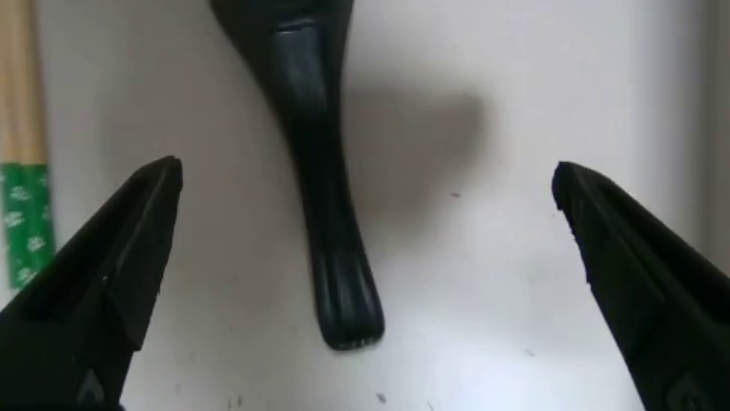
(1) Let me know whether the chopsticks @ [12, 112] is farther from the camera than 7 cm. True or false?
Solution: True.
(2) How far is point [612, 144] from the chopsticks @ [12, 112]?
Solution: 21.2 cm.
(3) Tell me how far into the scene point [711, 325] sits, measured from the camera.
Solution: 7.9 cm.
